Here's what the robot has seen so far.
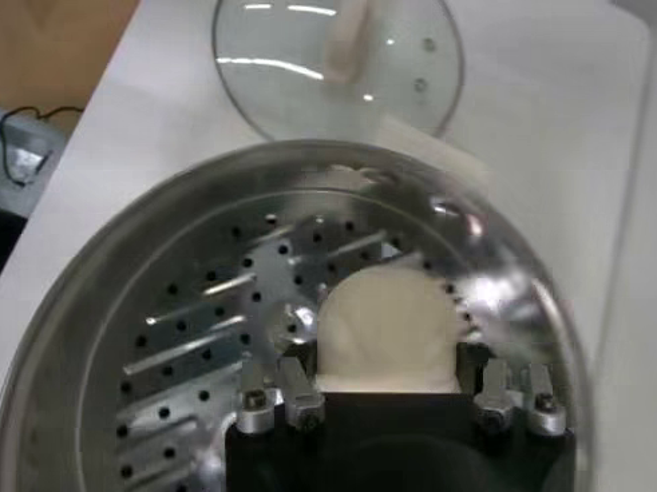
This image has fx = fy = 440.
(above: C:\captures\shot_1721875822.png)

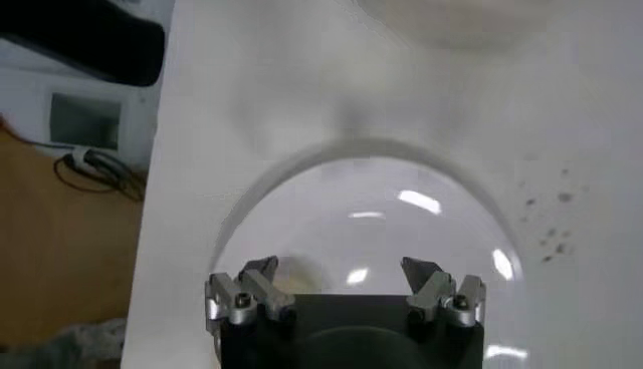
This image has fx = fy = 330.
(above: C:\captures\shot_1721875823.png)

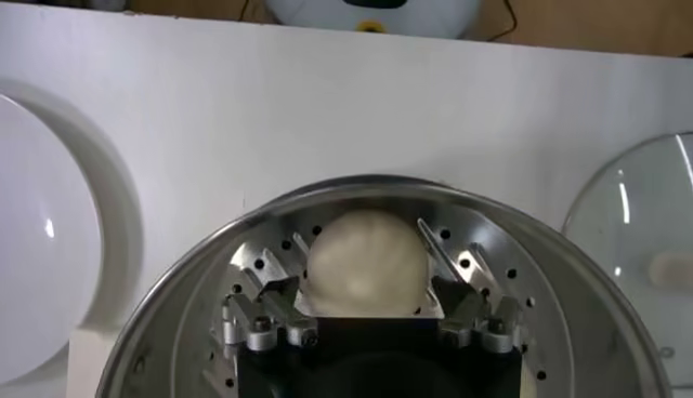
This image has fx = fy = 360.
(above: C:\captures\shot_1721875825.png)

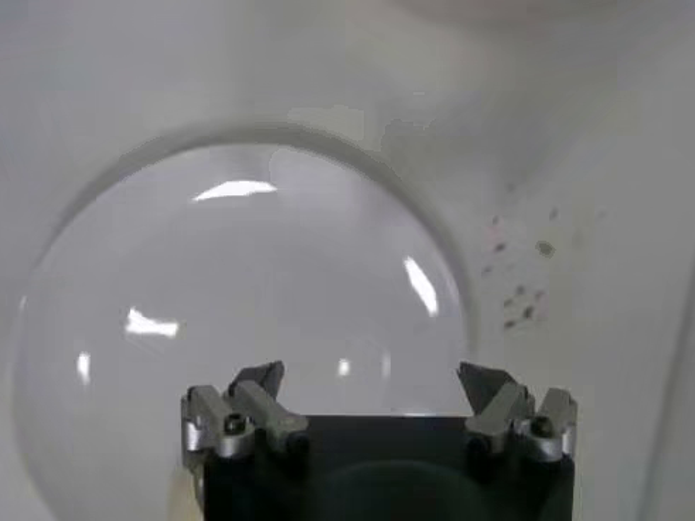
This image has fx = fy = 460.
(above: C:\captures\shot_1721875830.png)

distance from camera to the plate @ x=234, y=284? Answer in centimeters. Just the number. 33.8
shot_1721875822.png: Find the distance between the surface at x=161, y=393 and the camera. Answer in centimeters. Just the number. 27.5
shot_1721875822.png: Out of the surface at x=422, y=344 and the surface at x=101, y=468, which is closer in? surface at x=422, y=344
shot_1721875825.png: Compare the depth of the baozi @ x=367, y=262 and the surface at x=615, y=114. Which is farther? surface at x=615, y=114
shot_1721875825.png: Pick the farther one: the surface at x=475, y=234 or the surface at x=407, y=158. surface at x=407, y=158
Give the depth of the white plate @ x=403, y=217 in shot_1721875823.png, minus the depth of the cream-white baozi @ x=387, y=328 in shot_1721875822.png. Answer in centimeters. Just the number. 12.1
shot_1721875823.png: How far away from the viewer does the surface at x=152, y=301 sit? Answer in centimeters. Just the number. 32.4
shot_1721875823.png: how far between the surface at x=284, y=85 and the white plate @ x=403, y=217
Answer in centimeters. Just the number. 18.3
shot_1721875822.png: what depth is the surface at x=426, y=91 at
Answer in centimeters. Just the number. 49.5
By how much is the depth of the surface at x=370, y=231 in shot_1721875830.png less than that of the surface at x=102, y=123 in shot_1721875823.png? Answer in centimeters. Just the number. 47.5
